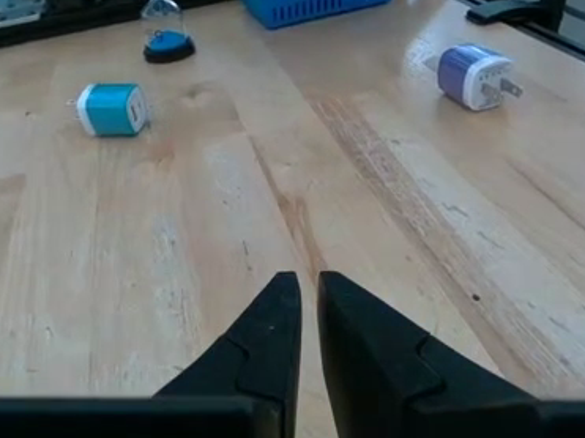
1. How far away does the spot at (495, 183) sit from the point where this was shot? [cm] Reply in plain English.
The depth is 25.7 cm.
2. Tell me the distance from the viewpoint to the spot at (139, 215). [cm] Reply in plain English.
Somewhere near 26.3 cm.
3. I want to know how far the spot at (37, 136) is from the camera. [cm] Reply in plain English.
34.4 cm.
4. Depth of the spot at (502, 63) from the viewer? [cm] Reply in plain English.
29.6 cm from the camera.
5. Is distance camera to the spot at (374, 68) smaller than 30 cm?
Nope.
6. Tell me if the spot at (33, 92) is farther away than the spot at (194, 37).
Nope.
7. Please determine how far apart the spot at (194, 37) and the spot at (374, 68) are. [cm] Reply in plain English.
Around 18.7 cm, point to point.
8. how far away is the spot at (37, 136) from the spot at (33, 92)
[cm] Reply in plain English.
Around 8.5 cm.
